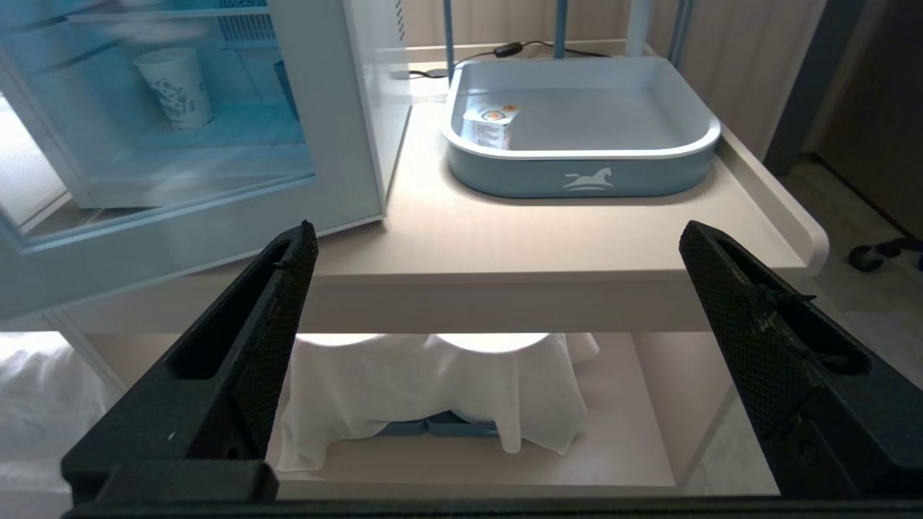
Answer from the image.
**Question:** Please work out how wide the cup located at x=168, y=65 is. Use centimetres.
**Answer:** Around 6 centimeters across.

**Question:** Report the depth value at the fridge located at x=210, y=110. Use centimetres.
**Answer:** Estimated at 64 centimeters.

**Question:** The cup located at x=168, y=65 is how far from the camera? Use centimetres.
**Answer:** About 58 centimeters.

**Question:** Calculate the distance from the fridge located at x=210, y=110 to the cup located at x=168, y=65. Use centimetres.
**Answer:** It comes to 7 centimeters.

